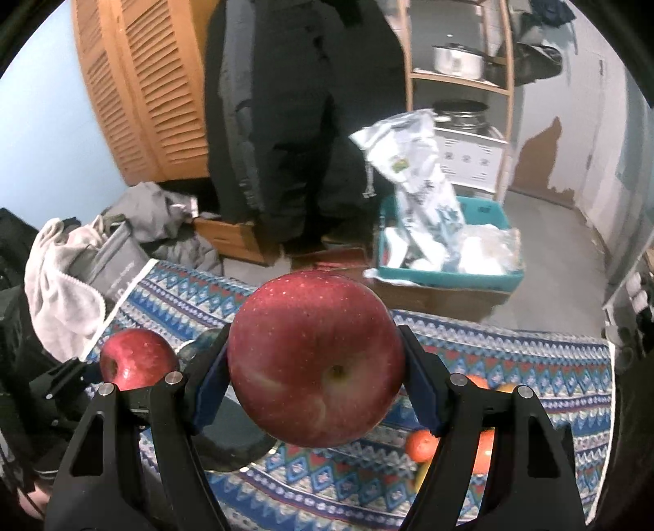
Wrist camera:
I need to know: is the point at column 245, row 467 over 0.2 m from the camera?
yes
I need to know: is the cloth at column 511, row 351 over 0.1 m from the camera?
yes
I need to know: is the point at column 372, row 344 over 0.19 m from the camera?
no
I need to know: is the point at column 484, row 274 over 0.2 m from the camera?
yes
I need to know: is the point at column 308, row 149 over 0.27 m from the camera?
yes
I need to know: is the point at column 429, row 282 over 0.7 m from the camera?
no
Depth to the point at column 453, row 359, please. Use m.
The distance between the lens and the point at column 453, row 359 is 0.331 m.
